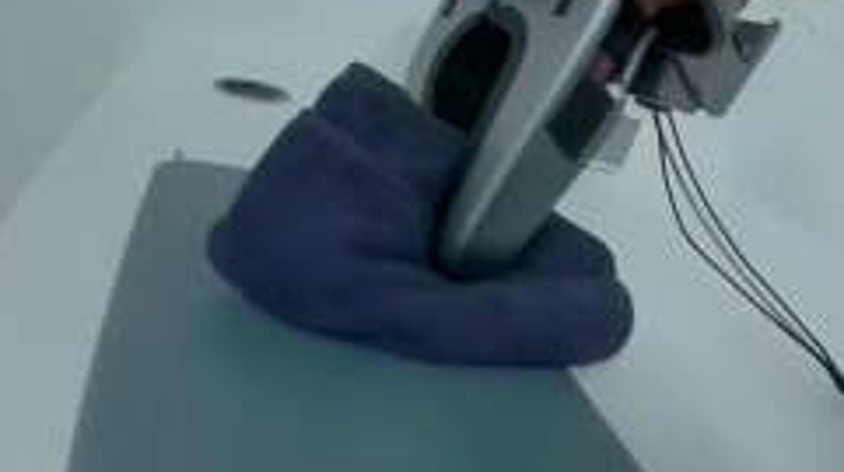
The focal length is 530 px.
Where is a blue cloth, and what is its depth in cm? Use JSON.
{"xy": [330, 232], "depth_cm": 15.2}
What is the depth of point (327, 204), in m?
0.153
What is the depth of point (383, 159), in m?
0.161
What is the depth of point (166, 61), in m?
0.425
